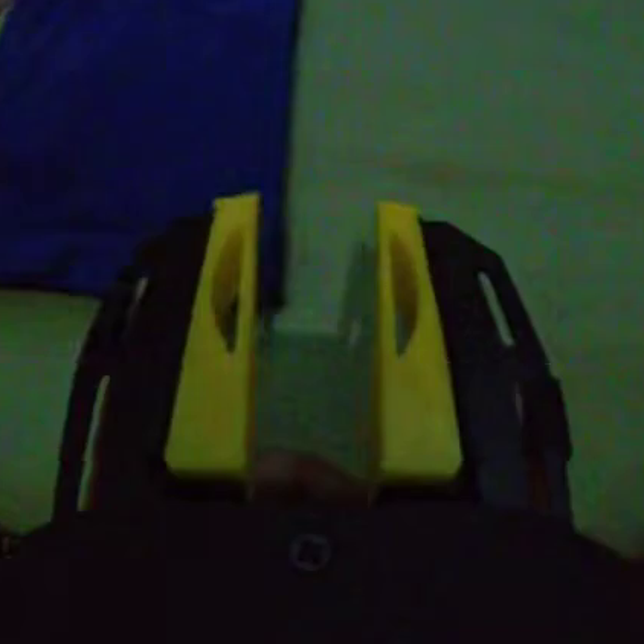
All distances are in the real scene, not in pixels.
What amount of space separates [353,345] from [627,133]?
37.5cm

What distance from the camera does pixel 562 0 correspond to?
0.41m

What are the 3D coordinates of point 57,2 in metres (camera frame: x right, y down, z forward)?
(-0.356, -0.398, 0.388)

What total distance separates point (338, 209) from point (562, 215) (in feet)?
0.69

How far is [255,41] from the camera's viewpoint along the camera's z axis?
1.269 feet

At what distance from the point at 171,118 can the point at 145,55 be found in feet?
0.32

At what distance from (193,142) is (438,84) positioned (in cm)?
25.9

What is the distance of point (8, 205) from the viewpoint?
362 mm

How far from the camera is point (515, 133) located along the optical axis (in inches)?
14.55

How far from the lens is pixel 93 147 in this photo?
1.217 ft

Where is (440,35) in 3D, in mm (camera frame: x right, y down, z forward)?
(138, -316, 399)

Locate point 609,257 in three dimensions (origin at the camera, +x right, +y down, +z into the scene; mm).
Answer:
(266, -48, 341)

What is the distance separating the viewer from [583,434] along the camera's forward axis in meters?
0.32

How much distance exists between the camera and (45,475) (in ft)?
1.19

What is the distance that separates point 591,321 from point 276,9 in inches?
17.95

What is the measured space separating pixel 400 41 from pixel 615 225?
0.30 m

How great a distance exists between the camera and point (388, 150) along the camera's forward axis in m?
0.38

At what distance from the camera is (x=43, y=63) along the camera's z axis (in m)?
0.38
